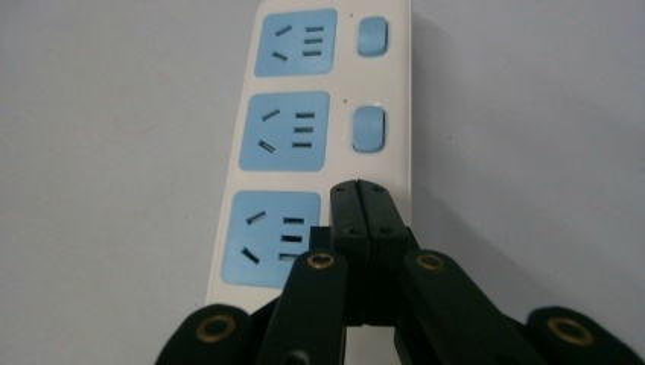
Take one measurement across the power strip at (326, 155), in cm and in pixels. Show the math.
Actual size ≈ 7.0 cm
Opposite edges: (232, 141), (410, 169)
Apparent size = √((410 − 232)² + (169 − 141)²) = 180 px
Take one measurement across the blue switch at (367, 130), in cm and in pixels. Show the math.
Actual size ≈ 1.1 cm
Opposite edges: (353, 130), (384, 130)
Apparent size = 384 − 353 = 31 px
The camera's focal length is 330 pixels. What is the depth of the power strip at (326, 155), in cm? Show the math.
Distance from the camera = focal length × actual size / apparent size = 330 × 7.0 / 180 = 12.8 cm
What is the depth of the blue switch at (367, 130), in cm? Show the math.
Distance from the camera = focal length × actual size / apparent size = 330 × 1.1 / 31 = 11.7 cm
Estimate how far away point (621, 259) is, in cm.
11.9
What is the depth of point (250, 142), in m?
0.131
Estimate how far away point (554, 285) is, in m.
0.122
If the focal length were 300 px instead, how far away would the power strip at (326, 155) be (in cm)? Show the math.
Distance from the camera = focal length × actual size / apparent size = 300 × 7.0 / 180 = 11.7 cm
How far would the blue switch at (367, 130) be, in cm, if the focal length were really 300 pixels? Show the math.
Distance from the camera = focal length × actual size / apparent size = 300 × 1.1 / 31 = 10.6 cm
